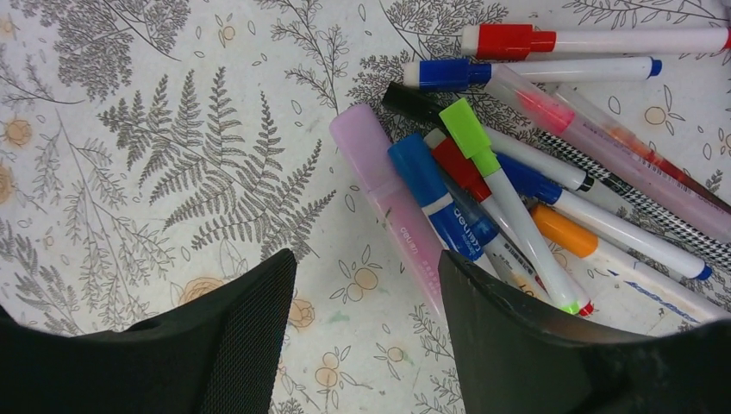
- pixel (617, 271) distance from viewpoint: 16.6 cm
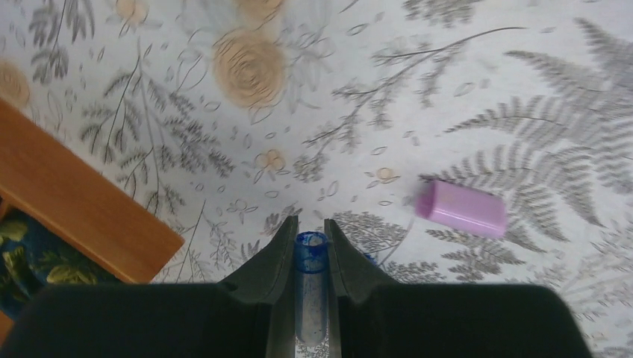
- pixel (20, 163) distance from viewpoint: 18.8 cm
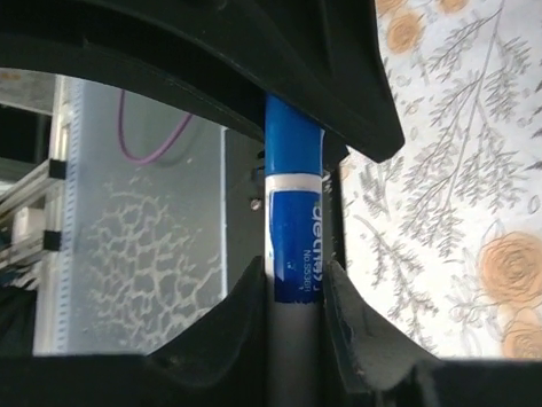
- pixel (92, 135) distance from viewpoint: 70.0 cm
